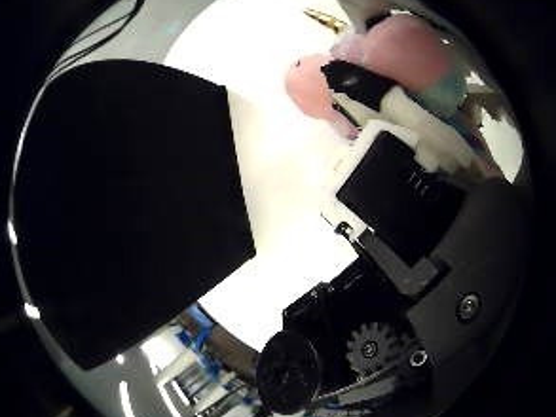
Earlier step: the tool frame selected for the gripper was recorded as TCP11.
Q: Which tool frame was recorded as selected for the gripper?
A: The recorded tool frame was TCP11.
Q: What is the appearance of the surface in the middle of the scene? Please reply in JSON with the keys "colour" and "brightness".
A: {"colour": "white", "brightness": "bright"}
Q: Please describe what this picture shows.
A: A wide-angle view shows a bright white surface with a large black panel on the left, pink rounded objects near the top right, and dark mechanical parts including a gear at the lower right.
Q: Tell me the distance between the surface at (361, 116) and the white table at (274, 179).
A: Roughly 11.2 cm.
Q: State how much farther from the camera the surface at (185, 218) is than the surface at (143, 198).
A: 3.3 cm farther.
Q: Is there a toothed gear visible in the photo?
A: Yes, a toothed gear is visible.
